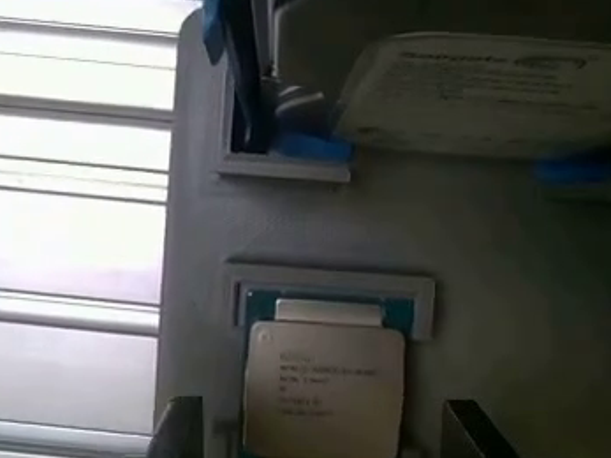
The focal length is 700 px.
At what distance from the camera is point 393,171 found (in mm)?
197

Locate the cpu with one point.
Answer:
[323, 384]

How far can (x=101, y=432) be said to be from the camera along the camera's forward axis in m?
0.205

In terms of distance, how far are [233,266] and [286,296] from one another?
0.016m

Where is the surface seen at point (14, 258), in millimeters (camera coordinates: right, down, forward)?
(-87, 9, 201)

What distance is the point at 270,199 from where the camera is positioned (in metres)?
0.196

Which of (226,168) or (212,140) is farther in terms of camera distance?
(212,140)

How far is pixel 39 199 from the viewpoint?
201 millimetres

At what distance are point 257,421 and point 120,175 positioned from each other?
0.265 feet

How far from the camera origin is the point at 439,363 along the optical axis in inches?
7.91

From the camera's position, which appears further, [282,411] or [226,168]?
[282,411]

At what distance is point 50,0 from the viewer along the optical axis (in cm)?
19.8

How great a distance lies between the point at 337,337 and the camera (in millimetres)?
187

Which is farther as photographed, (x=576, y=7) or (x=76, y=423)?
(x=76, y=423)

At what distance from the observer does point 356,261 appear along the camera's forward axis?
19.8cm

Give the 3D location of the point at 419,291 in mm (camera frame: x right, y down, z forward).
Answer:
(31, 17, 189)

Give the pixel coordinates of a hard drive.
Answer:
(530,88)

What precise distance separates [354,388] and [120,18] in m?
0.125
